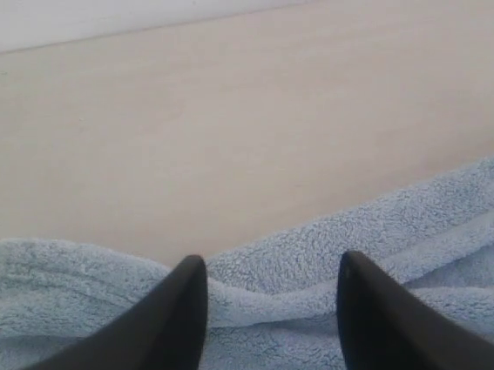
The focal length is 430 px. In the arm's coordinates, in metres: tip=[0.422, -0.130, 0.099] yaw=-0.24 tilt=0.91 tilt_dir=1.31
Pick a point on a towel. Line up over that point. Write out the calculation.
Towel: at (283, 300)
Going straight down, the gripper lands at: (270, 367)
Error right in the picture ≈ 0.006 m
Error up in the picture ≈ 0.030 m
Picture right, in the arm's axes = (cos(yaw), sin(yaw)) = (cos(-0.24), sin(-0.24)) = (0.971, -0.238)
Picture up, in the arm's axes = (-sin(yaw), cos(yaw)) = (0.238, 0.971)
Move = error right · picture right + error up · picture up = 0.006 · (0.971, -0.238) + 0.030 · (0.238, 0.971) = (0.013, 0.028) m
Goal = tip + move = (0.422, -0.130) + (0.013, 0.028) = (0.435, -0.102) m
Length of the move = √(0.013² + 0.028²) = 0.031 m
Lined up before moving (within 0.02 m)? 0.031 ≥ 0.02, so no
